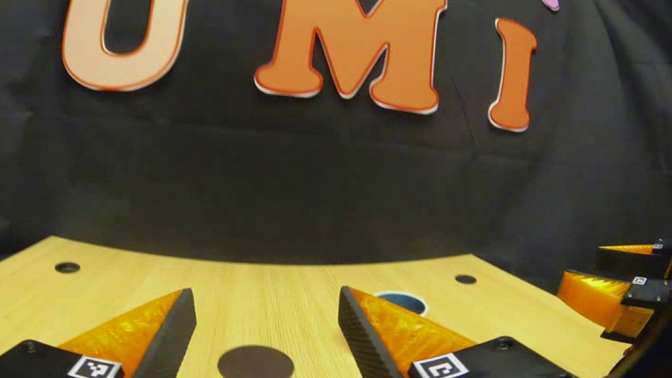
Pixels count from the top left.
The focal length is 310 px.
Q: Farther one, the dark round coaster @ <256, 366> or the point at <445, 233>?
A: The point at <445, 233>
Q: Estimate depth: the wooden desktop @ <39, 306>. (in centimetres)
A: About 23.9 cm
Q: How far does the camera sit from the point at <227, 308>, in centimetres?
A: About 40.7 cm
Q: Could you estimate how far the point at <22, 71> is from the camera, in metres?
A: About 0.299 m
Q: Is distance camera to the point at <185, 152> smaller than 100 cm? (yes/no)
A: Yes
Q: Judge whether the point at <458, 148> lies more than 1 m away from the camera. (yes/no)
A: No
